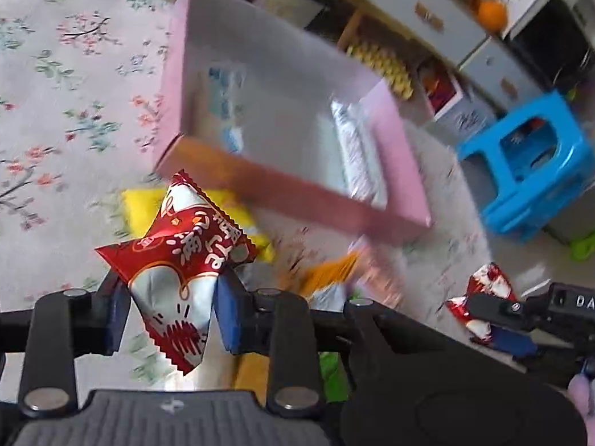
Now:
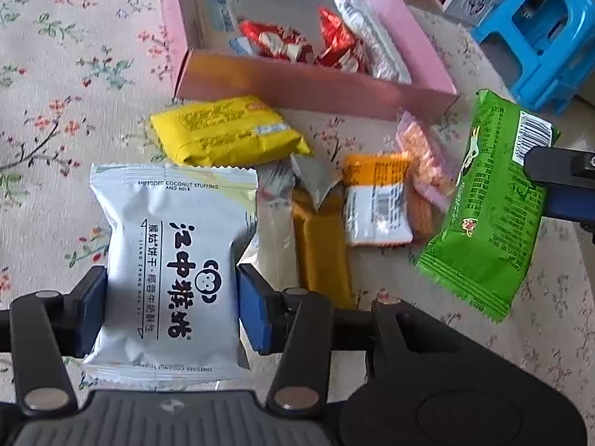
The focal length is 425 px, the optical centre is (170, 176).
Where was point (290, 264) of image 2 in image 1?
[226, 370]
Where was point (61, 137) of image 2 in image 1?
[32, 188]
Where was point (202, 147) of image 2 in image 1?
hidden
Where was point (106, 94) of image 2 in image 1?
[86, 154]
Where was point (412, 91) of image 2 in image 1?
[386, 216]
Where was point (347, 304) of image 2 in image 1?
hidden
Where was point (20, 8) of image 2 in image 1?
[24, 37]
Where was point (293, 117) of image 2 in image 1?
[264, 220]
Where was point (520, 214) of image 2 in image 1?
hidden
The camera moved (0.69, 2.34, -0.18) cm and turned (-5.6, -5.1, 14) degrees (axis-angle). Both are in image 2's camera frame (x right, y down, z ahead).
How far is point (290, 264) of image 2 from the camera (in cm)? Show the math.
Match in image 1: (226, 370)
Lens distortion: too large to triangulate
Depth by eye ≈ 21.1 cm
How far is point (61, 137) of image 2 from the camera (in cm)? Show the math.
Match in image 1: (32, 188)
Lens distortion: too large to triangulate
Depth by eye ≈ 24.8 cm
